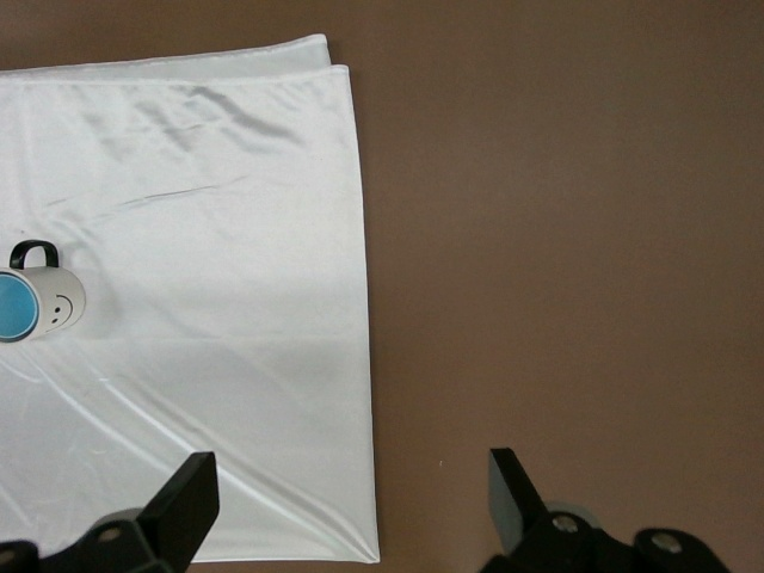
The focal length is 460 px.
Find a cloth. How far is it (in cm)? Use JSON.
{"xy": [215, 239], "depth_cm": 61.4}
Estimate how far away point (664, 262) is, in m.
0.593
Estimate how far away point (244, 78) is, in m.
0.582
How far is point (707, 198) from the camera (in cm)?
57.9
